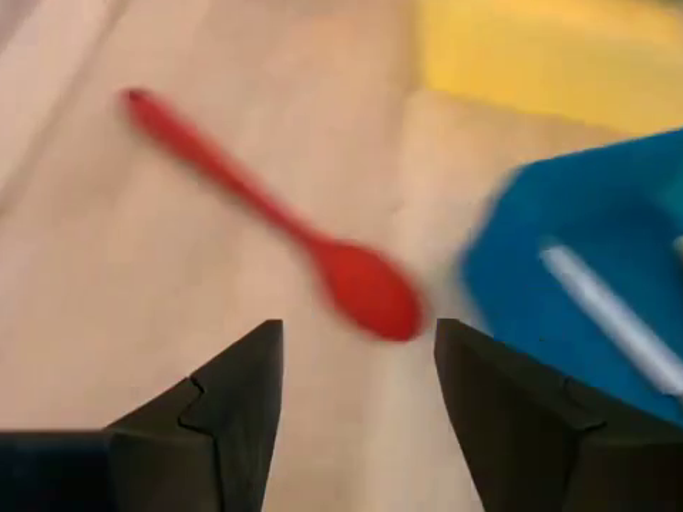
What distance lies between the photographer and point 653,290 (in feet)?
0.917

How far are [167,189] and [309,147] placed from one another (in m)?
0.084

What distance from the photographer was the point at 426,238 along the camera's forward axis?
0.257 meters

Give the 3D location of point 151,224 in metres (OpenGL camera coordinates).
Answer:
(-0.094, 0.016, -0.224)

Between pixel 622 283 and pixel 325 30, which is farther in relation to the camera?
pixel 325 30

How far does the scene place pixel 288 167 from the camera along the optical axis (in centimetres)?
25.7

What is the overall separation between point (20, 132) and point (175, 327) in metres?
0.134

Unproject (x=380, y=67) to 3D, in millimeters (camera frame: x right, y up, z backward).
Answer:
(25, 126, -310)

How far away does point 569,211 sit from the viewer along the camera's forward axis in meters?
0.260

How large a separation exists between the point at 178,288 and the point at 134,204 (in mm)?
51

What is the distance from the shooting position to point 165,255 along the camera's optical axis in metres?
0.219

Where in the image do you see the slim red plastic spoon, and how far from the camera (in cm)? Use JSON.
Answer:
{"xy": [268, 212], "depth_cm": 23.9}

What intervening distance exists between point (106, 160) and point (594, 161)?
236 millimetres

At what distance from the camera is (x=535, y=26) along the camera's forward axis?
260 millimetres

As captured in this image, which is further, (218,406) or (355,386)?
(355,386)

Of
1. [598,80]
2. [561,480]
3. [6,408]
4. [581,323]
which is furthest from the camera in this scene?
[598,80]

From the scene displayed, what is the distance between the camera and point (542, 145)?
30.9cm

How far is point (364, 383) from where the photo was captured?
0.219 metres
